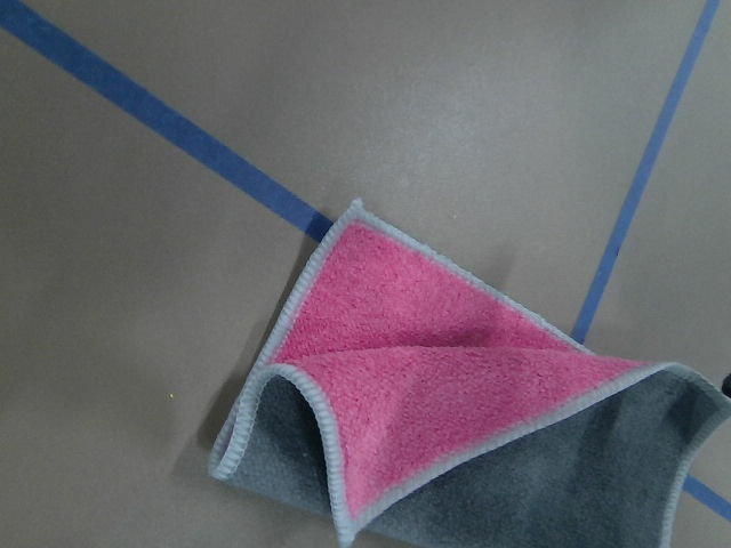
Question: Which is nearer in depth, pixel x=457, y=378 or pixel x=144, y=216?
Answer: pixel x=144, y=216

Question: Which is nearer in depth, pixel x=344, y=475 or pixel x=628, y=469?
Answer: pixel x=344, y=475

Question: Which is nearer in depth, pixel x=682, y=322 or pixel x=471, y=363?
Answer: pixel x=471, y=363

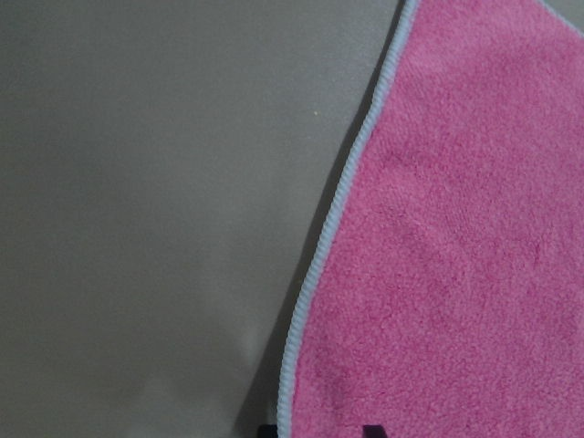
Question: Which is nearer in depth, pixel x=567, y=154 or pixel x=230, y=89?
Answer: pixel x=230, y=89

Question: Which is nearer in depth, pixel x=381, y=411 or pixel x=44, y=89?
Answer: pixel x=44, y=89

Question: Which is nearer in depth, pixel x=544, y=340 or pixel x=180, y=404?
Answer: pixel x=180, y=404

